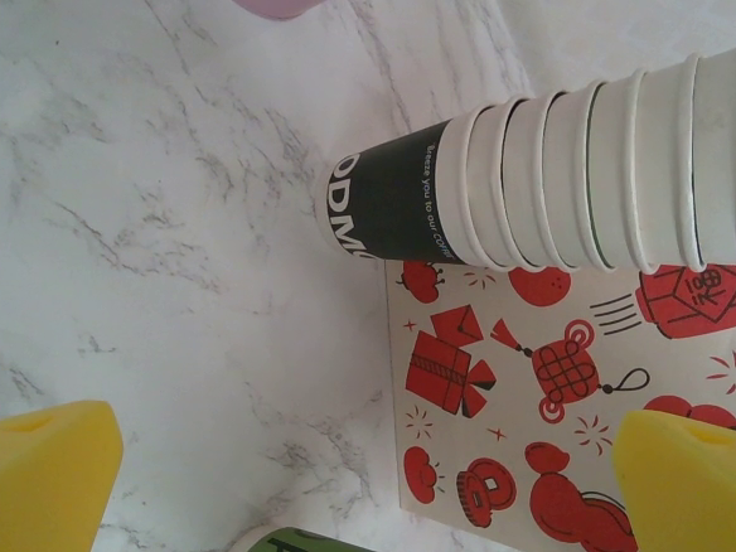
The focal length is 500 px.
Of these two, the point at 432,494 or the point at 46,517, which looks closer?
the point at 46,517

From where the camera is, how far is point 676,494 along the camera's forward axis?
0.077 meters

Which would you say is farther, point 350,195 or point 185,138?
point 350,195

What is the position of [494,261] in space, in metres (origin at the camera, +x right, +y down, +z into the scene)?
(0.063, -0.007, 0.245)

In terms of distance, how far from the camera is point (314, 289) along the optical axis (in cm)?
30.4

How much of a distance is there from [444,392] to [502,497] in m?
0.075

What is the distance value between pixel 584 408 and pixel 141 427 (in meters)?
0.234

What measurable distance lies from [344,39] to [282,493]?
11.36 inches

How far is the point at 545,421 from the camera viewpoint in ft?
0.973

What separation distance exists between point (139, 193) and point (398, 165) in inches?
4.98

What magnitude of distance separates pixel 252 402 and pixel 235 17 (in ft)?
0.678

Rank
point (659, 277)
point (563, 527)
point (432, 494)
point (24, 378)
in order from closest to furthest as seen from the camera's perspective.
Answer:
point (24, 378), point (659, 277), point (563, 527), point (432, 494)

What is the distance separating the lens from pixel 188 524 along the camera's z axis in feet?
0.771

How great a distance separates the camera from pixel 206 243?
24.5cm

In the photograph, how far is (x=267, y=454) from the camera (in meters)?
0.273

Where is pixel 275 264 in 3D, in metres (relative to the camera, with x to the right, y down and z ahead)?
(-0.053, -0.007, 0.280)

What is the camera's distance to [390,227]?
266mm

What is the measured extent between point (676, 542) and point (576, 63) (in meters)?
0.607

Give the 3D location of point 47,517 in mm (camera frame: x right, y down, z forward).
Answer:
(-50, 37, 75)

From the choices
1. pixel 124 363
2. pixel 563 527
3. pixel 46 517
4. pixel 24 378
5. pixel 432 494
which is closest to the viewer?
pixel 46 517

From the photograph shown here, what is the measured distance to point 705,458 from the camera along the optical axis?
71 millimetres

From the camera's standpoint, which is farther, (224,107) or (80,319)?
(224,107)

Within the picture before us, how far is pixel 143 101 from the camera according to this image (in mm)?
220
